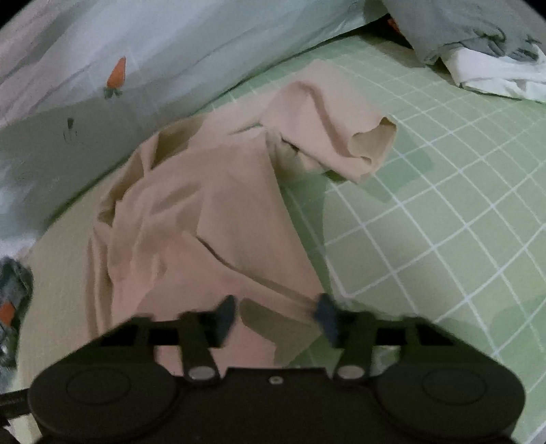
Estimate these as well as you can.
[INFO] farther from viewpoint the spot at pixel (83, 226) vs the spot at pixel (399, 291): spot at pixel (83, 226)
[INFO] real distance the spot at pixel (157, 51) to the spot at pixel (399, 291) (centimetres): 44.5
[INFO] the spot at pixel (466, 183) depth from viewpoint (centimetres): 17.1
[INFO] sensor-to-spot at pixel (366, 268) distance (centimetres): 16.7
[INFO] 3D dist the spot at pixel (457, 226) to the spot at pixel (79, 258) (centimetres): 47.4
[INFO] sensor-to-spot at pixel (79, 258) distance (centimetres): 30.5
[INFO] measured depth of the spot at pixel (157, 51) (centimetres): 28.2
